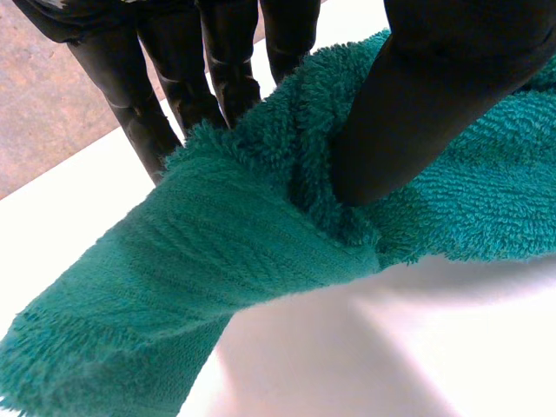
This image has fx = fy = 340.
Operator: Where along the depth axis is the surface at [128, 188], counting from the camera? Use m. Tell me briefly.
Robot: The depth at the surface at [128, 188] is 0.401 m.
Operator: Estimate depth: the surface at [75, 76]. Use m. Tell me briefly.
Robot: The surface at [75, 76] sits 0.591 m from the camera.
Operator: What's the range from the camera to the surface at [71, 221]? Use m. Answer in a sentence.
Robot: The range from the camera to the surface at [71, 221] is 0.399 m.
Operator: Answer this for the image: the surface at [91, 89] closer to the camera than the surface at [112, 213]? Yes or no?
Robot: No.
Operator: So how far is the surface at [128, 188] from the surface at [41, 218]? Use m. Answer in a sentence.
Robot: Measured point to point, the surface at [128, 188] and the surface at [41, 218] are 0.150 m apart.
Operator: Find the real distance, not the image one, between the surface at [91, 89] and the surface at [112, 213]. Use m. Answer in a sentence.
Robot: From the surface at [91, 89] to the surface at [112, 213] it is 0.364 m.
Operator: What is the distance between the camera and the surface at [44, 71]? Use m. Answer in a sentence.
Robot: The photo places the surface at [44, 71] at a depth of 0.569 m.
